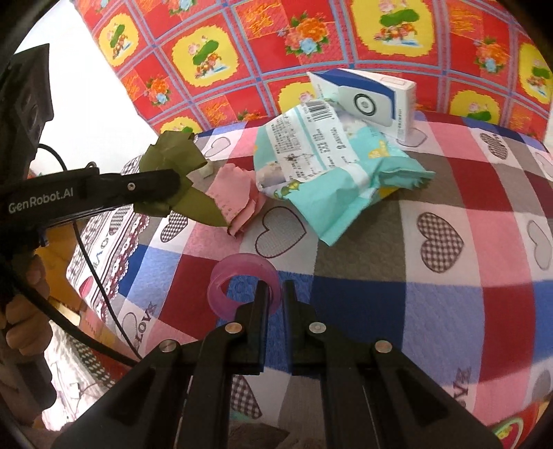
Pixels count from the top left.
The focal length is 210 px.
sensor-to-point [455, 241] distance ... 5.3 in
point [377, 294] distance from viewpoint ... 5.5 in
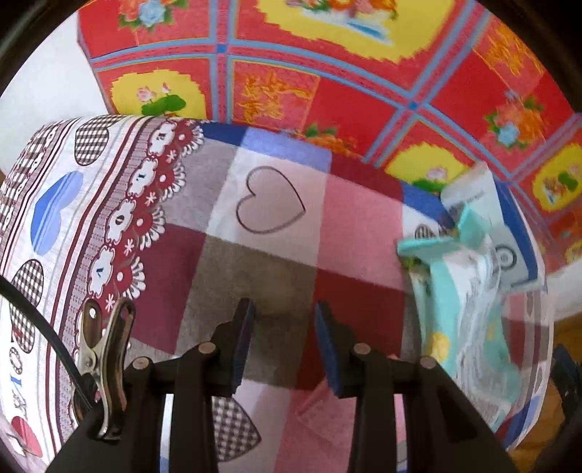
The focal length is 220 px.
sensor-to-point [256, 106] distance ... 6.3 in
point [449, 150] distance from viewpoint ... 5.7 in
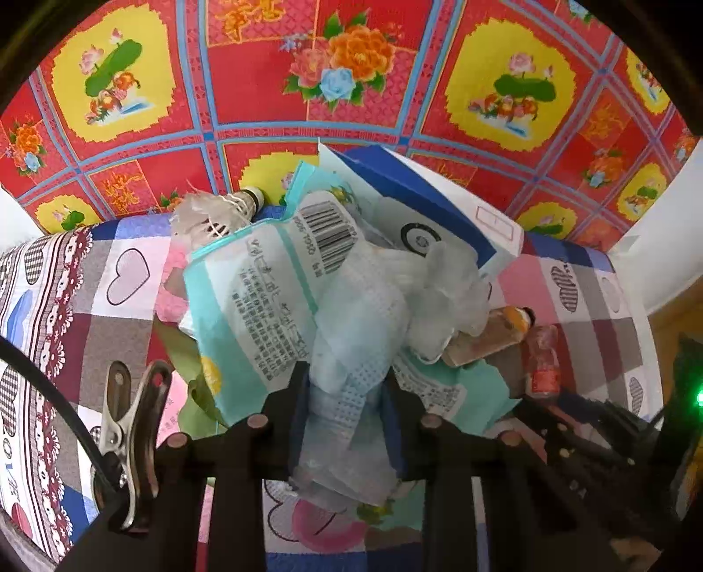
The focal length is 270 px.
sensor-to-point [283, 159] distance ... 7.4 in
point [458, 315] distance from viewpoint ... 6.0 in
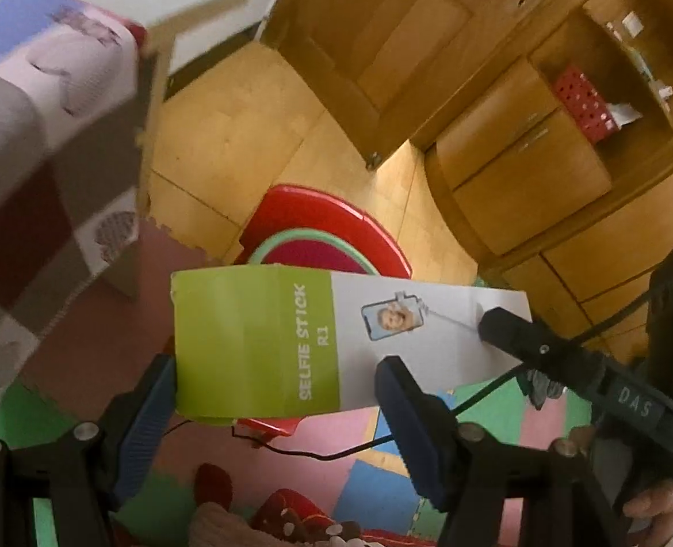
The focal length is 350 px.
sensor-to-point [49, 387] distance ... 22.6 in
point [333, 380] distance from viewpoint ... 4.5 in
